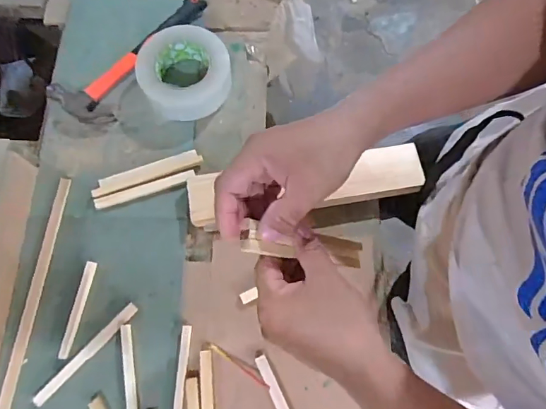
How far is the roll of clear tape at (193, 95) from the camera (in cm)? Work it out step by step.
Edge pixels: (134, 73), (231, 73)
True size: about 14.0 cm
Size in pixels = 231 - 134 = 97 px
Focal length: about 440 px
Distance from the camera = focal length * true size / size in pixels = 440 * 14.0 / 97 = 63.5 cm
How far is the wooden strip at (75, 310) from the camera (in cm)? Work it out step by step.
Edge pixels: (92, 261), (62, 359)
True size: about 12.7 cm
Size in pixels = sqrt((92 - 62)^2 + (359 - 261)^2) = 102 px
Distance from the camera = focal length * true size / size in pixels = 440 * 12.7 / 102 = 54.8 cm
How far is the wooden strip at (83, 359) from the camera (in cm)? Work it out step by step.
Edge pixels: (34, 404), (135, 306)
True size: about 16.9 cm
Size in pixels = sqrt((135 - 34)^2 + (404 - 306)^2) = 141 px
Distance from the camera = focal length * true size / size in pixels = 440 * 16.9 / 141 = 52.7 cm
